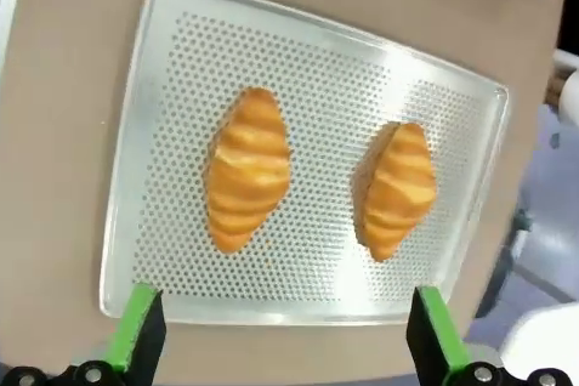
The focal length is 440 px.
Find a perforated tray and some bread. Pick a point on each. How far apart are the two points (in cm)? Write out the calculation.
Perforated tray: at (210, 41), depth ≈ 35.9 cm
Bread: at (249, 168), depth ≈ 35.2 cm
Gap across the image ≈ 11.2 cm
Depth gap = 35.9 - 35.2 = 0.7 cm
Total distance = sqrt(gap across the image^2 + depth gap^2) = sqrt(11.2^2 + 0.7^2) = 11.2 cm
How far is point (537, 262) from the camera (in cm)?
200.8
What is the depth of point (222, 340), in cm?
44.2
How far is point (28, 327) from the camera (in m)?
0.367
